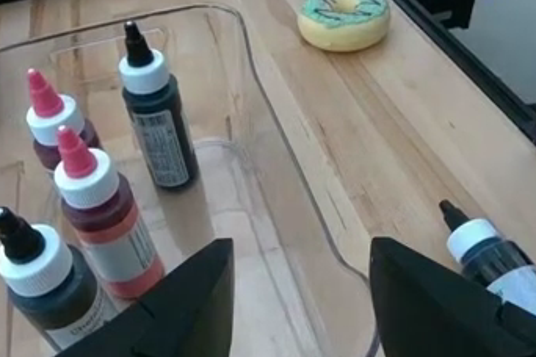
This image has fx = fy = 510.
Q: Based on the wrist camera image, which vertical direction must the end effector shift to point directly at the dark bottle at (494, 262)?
down
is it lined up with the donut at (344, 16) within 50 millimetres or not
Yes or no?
no
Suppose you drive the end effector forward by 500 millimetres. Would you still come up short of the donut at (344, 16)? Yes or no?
no
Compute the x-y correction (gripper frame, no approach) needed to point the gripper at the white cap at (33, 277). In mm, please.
left 103, down 57
